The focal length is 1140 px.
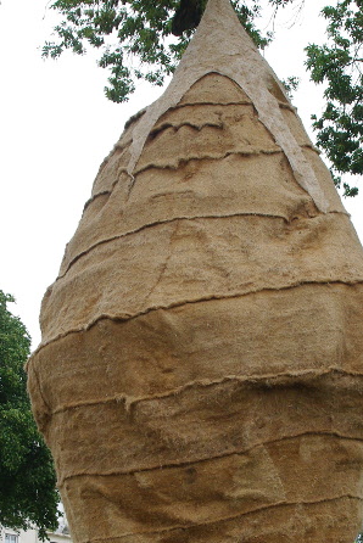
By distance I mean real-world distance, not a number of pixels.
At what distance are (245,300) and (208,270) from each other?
12cm

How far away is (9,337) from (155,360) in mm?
33757

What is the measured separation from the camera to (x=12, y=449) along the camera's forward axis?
33572 mm

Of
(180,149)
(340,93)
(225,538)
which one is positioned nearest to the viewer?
(225,538)

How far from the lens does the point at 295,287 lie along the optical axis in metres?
2.74

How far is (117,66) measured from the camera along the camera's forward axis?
8183mm

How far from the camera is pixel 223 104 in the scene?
10.5ft

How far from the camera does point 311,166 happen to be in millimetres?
3148

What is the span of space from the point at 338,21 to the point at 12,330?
28070 mm

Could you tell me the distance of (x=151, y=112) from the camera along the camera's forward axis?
3270 mm

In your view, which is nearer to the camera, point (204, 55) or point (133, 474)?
point (133, 474)

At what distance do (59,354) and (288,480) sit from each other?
0.66 meters

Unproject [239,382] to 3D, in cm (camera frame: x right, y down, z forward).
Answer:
(13, 26, 263)

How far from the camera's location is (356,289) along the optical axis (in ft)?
9.43

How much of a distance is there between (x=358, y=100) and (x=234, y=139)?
6.80 m

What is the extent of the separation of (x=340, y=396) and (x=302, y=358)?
0.18 m

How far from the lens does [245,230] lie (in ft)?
9.37

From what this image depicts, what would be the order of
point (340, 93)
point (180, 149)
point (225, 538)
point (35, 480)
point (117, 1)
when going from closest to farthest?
point (225, 538) < point (180, 149) < point (117, 1) < point (340, 93) < point (35, 480)

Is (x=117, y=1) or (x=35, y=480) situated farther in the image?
(x=35, y=480)

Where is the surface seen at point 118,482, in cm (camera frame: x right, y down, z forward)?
(-15, 51, 274)

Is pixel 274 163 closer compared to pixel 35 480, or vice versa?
pixel 274 163

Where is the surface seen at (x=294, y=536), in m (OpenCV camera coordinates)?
(0.27, 0.63, 2.69)

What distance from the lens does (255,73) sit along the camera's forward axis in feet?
11.0
